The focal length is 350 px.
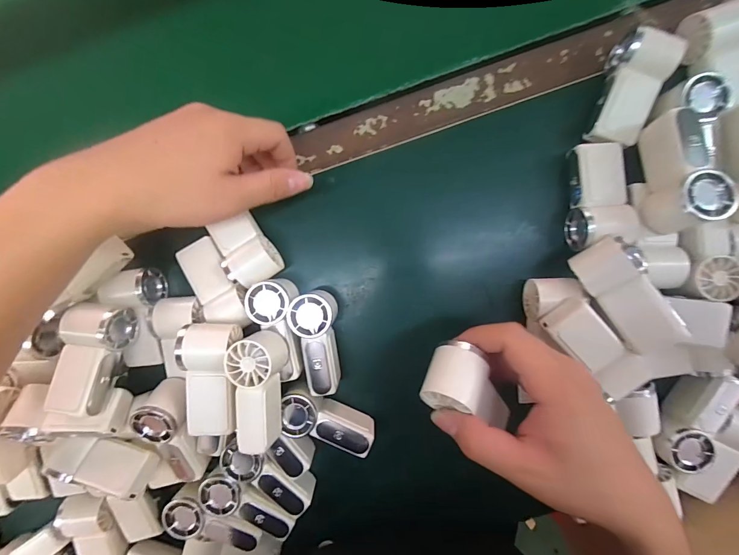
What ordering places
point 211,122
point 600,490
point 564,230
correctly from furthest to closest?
point 564,230, point 211,122, point 600,490

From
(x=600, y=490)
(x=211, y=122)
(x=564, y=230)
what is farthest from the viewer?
(x=564, y=230)

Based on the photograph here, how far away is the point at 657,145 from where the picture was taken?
287mm

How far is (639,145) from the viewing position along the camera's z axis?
30.3 cm

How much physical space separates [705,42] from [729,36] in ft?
0.050

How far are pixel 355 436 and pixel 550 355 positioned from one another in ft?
0.613

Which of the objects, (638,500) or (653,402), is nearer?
(638,500)

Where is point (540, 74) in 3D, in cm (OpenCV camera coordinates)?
(15.9, -18.9, 32.5)

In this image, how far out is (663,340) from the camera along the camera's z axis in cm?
27.2

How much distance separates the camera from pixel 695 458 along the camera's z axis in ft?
0.978

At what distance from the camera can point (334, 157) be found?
1.131 ft

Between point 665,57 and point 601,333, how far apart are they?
23.1cm

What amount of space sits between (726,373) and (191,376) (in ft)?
1.478

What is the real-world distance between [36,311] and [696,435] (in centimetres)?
50.9

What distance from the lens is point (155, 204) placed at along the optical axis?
0.226m

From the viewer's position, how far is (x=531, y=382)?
0.224 meters

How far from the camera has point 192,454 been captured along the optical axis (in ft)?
1.070

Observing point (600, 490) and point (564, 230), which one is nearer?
point (600, 490)

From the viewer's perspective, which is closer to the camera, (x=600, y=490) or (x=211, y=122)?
(x=600, y=490)

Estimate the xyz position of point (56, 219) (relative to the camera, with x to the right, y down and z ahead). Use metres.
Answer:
(-0.175, -0.033, 0.196)

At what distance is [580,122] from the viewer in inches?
12.59

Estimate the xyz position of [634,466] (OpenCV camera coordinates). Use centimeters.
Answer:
(16.5, 11.8, 21.8)

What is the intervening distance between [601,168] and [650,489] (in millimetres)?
244
